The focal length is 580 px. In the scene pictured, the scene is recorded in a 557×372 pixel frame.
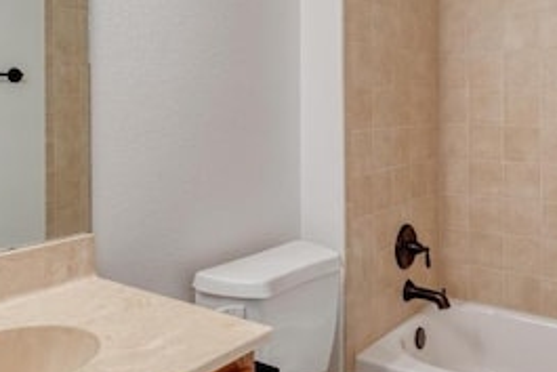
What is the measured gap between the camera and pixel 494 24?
2327 millimetres

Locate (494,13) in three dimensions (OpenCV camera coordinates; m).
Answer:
(0.92, -0.73, 2.32)

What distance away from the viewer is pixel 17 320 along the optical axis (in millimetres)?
1164

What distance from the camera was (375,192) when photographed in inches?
82.2

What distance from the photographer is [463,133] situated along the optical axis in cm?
248

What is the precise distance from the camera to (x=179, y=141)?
1593 millimetres

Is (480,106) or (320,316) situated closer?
(320,316)

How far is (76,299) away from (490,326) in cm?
176

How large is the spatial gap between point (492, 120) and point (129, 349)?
6.16 ft

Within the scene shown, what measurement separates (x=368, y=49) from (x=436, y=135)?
69 centimetres

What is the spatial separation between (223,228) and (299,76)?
0.59m

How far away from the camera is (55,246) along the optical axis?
1.33 meters

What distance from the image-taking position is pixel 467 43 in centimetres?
241

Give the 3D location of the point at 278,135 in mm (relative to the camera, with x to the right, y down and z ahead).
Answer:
(5, -174, 1923)

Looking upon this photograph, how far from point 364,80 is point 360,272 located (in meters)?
0.66

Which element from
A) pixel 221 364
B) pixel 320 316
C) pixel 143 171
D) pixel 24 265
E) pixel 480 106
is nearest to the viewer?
pixel 221 364

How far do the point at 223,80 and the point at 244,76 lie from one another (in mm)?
96

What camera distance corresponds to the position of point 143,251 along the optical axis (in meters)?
1.54

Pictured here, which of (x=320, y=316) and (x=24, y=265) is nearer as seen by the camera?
(x=24, y=265)

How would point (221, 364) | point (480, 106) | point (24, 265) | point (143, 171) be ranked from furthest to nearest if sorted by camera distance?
1. point (480, 106)
2. point (143, 171)
3. point (24, 265)
4. point (221, 364)

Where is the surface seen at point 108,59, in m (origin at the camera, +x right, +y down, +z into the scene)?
(-0.41, -0.31, 1.40)

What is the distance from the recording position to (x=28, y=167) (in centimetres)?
131

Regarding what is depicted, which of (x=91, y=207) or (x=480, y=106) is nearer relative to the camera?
(x=91, y=207)
